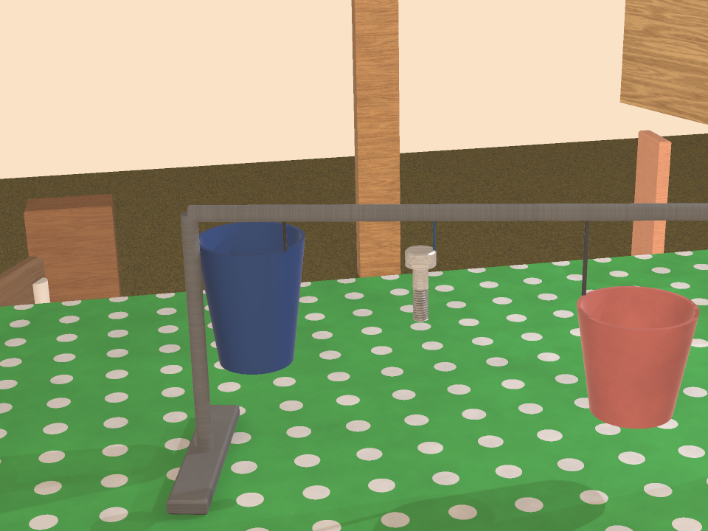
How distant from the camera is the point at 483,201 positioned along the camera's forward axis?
4.843m

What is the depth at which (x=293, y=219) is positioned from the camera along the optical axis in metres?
0.868

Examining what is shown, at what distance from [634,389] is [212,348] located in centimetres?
46.3

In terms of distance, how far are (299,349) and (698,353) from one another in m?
0.378

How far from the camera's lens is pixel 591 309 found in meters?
0.884

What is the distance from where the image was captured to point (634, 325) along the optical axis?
89.7 cm

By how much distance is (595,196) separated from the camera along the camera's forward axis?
4879 millimetres

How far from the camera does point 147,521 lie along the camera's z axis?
864 mm

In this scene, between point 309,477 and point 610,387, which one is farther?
point 309,477

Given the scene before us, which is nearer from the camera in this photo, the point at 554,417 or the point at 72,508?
the point at 72,508

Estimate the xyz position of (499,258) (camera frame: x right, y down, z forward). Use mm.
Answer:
(510, -25, 4183)

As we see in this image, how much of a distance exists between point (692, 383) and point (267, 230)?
0.410 m

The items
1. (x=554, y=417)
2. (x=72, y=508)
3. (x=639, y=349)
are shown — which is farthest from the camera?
(x=554, y=417)

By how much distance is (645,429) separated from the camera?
3.223 ft

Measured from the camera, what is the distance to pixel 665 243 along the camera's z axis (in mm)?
4304

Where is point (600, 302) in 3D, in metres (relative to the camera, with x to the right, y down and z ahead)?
(0.184, 0.028, 0.890)

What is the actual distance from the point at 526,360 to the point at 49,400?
0.437m
